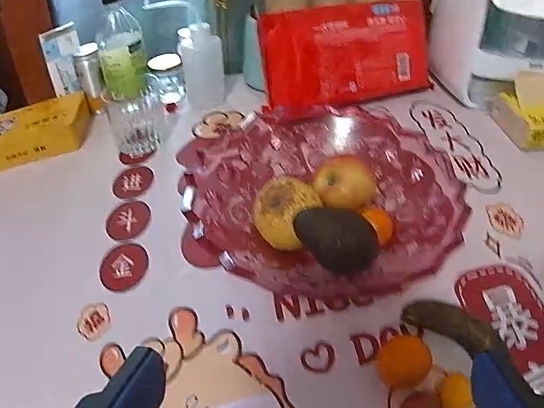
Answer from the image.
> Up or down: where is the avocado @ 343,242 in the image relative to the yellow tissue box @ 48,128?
down
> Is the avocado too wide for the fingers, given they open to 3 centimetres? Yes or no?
Yes
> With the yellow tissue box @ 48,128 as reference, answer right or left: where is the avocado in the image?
right
